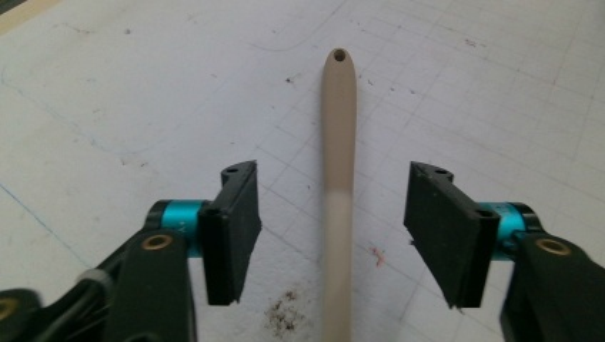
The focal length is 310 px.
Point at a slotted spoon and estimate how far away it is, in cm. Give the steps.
Pixel: (337, 193)
Endpoints: (323, 195), (353, 195)
Size in pixels = 353 - 323 = 30 px
Actual size ≈ 1.7 cm
Distance = focal length * actual size / size in pixels = 310 * 1.7 / 30 = 17.6 cm
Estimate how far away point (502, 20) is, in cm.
25.3
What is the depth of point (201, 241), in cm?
7.5
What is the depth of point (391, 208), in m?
0.175
